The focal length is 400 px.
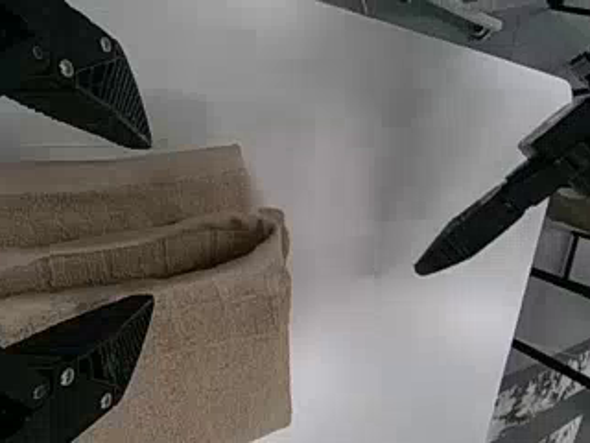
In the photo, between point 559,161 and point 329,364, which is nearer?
point 559,161

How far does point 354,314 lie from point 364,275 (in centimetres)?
4.0

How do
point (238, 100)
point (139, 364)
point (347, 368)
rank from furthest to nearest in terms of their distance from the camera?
point (347, 368) → point (238, 100) → point (139, 364)

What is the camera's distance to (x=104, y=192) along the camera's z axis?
8.63 inches

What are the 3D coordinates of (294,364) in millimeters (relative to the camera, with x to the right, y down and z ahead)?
(-1, 128, 359)

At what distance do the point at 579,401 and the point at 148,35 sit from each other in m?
4.536

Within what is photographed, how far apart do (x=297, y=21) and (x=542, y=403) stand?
12.134 ft

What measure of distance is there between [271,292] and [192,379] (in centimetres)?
7.6

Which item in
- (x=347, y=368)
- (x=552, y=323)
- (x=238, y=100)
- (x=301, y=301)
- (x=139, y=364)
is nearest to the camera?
(x=139, y=364)

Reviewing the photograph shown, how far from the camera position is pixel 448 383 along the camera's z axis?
0.515 metres

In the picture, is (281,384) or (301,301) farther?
(301,301)

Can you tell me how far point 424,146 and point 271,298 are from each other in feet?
0.715

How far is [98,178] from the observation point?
21.6 centimetres

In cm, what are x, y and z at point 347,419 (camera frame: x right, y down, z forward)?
(5.6, 21.0, 42.3)

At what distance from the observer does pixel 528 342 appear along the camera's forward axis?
266.5 cm

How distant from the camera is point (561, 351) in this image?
3019mm

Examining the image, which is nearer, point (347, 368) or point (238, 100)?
point (238, 100)

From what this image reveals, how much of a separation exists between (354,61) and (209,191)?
16.0 cm

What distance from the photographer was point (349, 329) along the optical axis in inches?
15.21

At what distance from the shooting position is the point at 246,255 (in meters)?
0.242

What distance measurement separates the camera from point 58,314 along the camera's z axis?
0.702 ft

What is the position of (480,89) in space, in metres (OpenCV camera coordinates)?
(0.186, -0.132, 0.397)

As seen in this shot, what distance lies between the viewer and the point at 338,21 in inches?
11.61
